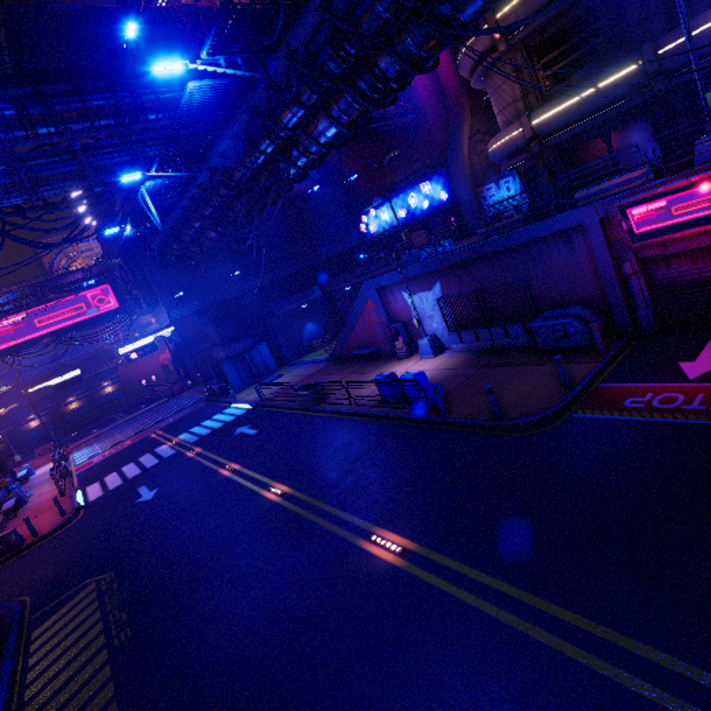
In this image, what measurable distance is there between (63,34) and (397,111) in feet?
69.3

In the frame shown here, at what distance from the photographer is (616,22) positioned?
16235 millimetres

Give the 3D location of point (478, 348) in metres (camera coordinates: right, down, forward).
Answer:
(5.71, -0.37, 20.11)

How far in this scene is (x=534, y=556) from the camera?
8.14 m

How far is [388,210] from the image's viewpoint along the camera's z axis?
127 ft

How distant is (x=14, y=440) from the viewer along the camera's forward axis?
62.1 meters

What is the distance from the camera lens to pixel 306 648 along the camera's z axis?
8426mm

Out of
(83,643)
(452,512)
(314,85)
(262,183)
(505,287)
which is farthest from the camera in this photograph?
(262,183)

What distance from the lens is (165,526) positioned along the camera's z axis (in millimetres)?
16666

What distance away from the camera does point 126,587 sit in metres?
13.5

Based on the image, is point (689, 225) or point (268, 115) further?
point (268, 115)

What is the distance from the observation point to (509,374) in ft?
52.4

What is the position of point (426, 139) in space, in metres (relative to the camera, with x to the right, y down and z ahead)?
(5.58, -16.96, 33.29)

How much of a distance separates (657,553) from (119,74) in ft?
89.8

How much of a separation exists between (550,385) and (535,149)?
1213cm

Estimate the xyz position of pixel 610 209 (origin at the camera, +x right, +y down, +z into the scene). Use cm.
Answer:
(802, -461, 1332)

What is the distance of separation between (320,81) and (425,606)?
46.0 feet

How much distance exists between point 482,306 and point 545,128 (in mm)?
8359

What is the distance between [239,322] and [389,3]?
99.1ft

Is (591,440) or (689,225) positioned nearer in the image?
(591,440)

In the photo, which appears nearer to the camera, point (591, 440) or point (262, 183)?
point (591, 440)

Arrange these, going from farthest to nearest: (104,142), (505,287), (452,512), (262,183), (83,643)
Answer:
(104,142), (262,183), (505,287), (83,643), (452,512)

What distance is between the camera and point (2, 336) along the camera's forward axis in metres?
43.1
